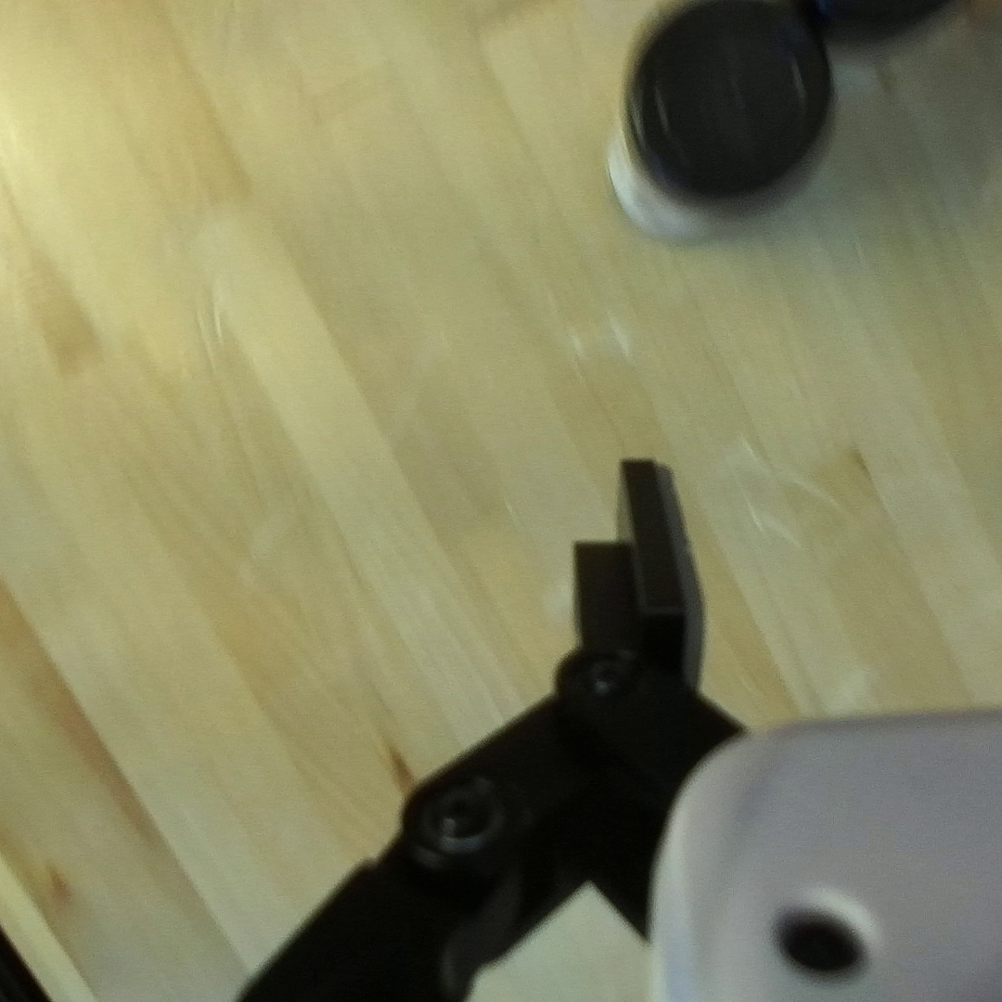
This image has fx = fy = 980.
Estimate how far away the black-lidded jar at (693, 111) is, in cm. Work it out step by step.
Real size ≈ 4.3 cm
Opposite edges: (626, 92), (816, 147)
Size in the image = √((816 − 626)² + (147 − 92)²) = 198 px
Depth = focal length × real size / size in the image = 980 × 4.3 / 198 = 21.3 cm
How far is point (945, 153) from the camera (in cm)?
31.2
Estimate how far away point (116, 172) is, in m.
0.31
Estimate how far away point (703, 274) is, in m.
0.32
